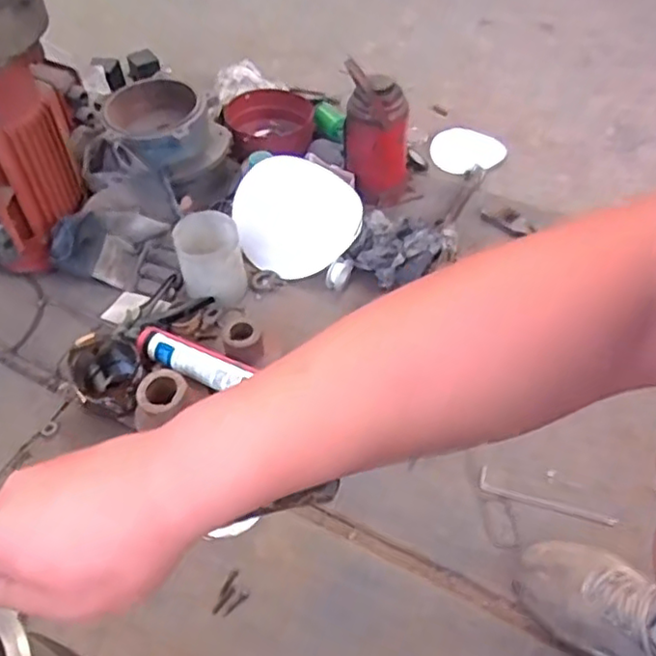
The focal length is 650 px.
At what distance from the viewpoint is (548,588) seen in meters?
0.799

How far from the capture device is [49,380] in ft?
3.613

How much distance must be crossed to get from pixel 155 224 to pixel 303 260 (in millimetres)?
303

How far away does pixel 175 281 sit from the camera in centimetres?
124.3

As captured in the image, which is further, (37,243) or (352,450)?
(37,243)

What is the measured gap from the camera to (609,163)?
1.521 meters

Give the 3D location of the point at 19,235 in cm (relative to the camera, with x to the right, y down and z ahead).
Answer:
(-55.4, -16.6, 117.2)

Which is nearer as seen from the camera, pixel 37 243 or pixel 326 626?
pixel 326 626

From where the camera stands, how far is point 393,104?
1.236m

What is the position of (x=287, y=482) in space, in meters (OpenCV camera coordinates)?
(-0.020, 0.076, 0.318)

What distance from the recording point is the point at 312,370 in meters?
0.313

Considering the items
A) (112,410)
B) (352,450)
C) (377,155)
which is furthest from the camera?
(377,155)

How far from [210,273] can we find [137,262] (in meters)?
0.202

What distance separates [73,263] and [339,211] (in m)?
0.513

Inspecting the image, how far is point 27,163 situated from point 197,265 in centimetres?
34.6

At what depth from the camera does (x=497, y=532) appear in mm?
910

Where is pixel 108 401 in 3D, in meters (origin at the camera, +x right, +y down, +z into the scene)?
(-0.341, 0.115, 1.014)

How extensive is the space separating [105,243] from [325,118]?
630mm

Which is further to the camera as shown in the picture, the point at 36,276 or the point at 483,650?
the point at 36,276

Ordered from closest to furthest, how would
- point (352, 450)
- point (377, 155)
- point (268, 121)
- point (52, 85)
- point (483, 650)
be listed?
point (352, 450)
point (483, 650)
point (52, 85)
point (377, 155)
point (268, 121)

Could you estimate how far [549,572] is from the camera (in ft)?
2.669

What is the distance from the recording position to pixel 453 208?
1.430 m

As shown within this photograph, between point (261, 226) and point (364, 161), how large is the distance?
0.850ft
